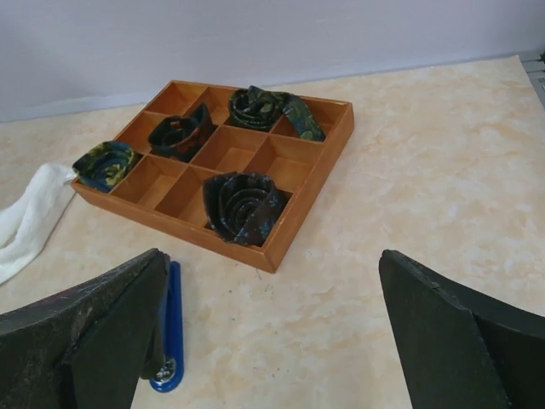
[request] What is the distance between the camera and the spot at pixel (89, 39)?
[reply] Roughly 68.3 cm from the viewpoint.
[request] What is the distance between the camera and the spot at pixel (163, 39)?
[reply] Roughly 66.2 cm from the viewpoint.
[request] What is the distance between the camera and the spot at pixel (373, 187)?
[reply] Roughly 48.0 cm from the viewpoint.
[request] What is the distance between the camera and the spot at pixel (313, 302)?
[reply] Roughly 40.3 cm from the viewpoint.
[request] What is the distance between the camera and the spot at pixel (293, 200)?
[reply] Roughly 43.0 cm from the viewpoint.
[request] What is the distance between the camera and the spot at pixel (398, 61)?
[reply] Roughly 63.7 cm from the viewpoint.
